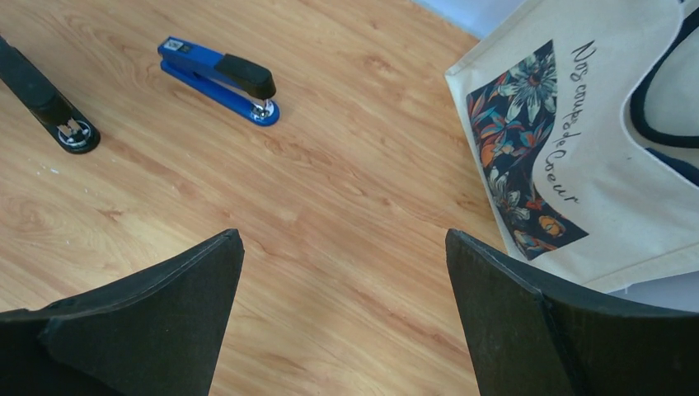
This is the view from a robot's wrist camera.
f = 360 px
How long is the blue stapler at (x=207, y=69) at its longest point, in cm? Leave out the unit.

14.1

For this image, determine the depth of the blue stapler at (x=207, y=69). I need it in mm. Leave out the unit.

387

